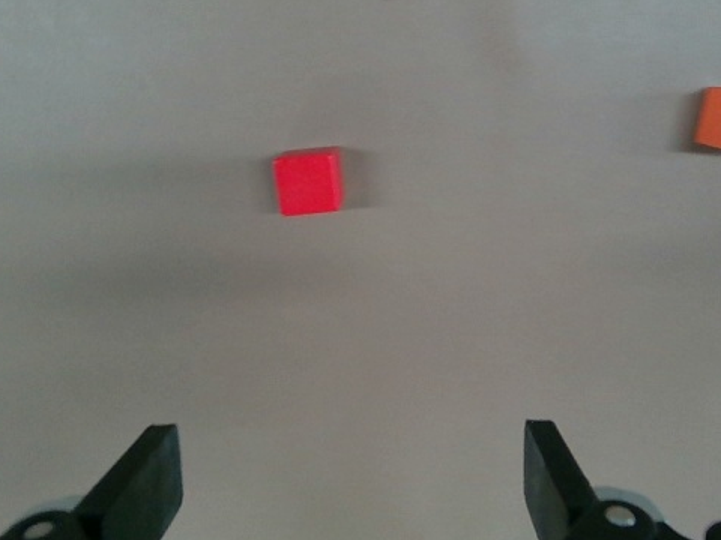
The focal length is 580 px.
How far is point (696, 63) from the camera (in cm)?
50.0
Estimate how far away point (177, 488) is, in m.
0.15
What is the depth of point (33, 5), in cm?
48.3
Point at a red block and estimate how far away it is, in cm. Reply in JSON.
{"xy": [305, 173], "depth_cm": 47.8}
